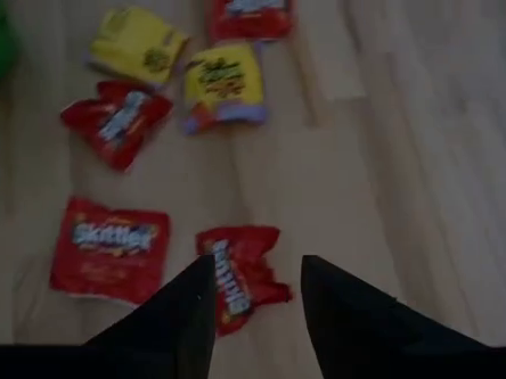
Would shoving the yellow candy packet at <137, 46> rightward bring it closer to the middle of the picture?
Yes.

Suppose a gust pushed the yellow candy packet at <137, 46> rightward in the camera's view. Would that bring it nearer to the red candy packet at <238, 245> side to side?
Yes.

